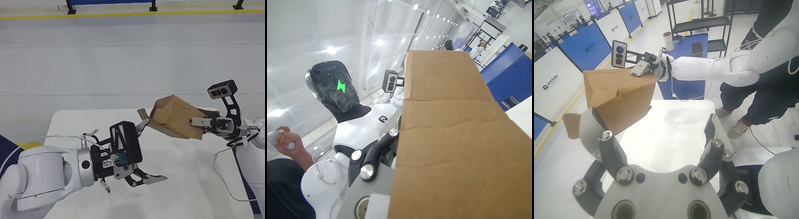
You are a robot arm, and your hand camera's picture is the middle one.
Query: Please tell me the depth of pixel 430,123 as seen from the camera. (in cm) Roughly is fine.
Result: Roughly 7 centimeters.
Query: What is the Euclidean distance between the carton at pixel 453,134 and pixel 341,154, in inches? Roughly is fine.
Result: Roughly 16 inches.
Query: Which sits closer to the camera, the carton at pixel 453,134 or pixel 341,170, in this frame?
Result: The carton at pixel 453,134.
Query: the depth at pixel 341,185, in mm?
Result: Roughly 285 millimeters.
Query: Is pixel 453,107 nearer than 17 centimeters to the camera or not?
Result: Yes.
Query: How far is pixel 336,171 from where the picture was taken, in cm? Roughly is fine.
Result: Roughly 30 centimeters.
